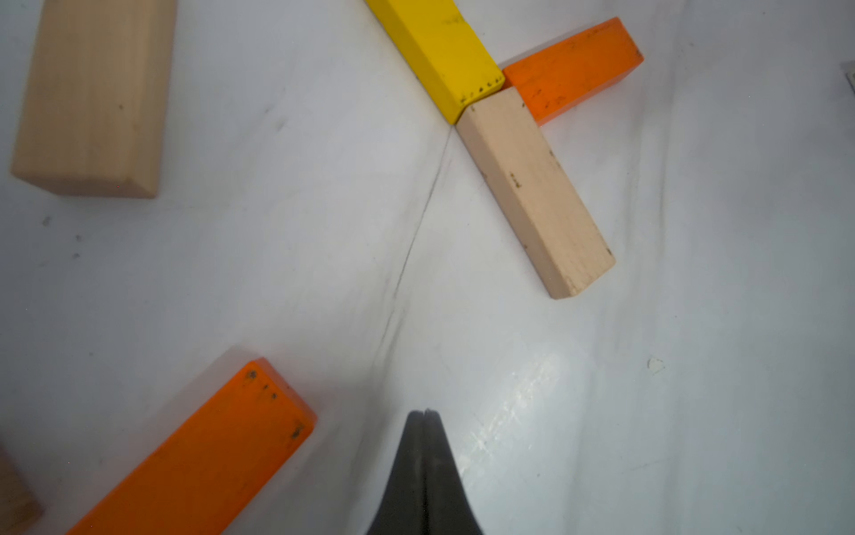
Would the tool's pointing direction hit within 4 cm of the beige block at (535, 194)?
no
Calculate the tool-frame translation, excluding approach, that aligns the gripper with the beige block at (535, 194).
4.8 cm right / 5.4 cm up
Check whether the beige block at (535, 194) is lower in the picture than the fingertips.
no
